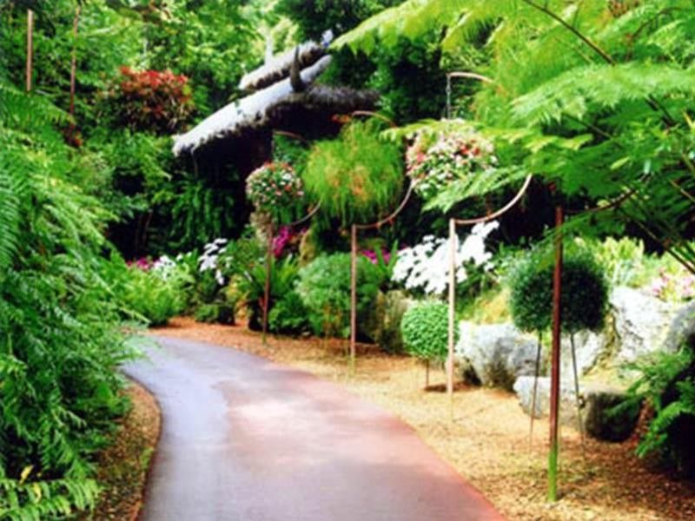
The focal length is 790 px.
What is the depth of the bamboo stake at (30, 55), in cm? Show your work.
Opposite edges: (30, 9), (28, 91)
Actual size: about 34.7 cm
Size in the image = sqrt((30 - 28)^2 + (91 - 9)^2) = 82 px
Depth = focal length * actual size / size in the image = 790 * 34.7 / 82 = 334.3 cm
